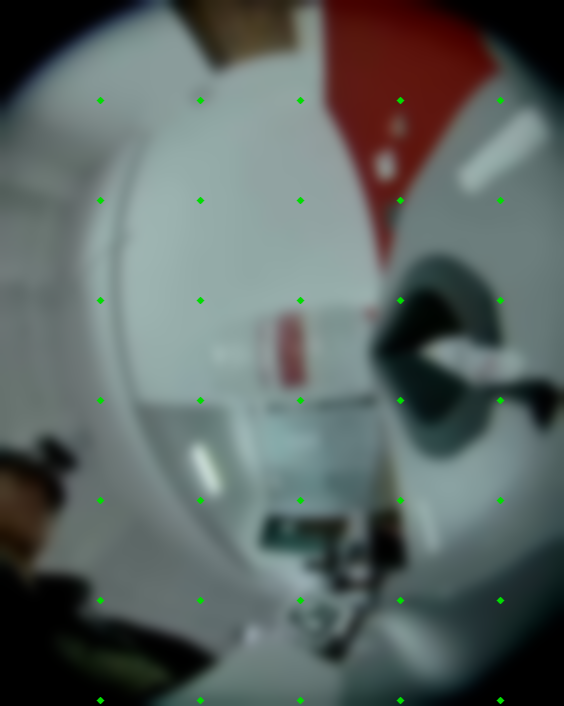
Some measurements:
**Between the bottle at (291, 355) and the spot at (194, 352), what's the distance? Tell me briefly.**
Straight line: 54.6 centimeters.

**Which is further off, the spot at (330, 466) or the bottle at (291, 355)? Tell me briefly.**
The spot at (330, 466) is further.

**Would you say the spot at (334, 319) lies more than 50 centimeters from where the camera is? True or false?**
false

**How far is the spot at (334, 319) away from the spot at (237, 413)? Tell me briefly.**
Straight line: 289.4 centimeters.

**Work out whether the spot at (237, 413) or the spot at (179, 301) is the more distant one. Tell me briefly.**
The spot at (237, 413) is more distant.

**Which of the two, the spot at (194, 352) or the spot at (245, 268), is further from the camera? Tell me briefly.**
It's the spot at (194, 352).

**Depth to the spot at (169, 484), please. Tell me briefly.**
The depth is 84.6 centimeters.

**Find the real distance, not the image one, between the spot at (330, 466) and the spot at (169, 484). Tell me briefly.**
Approximately 290.6 centimeters.

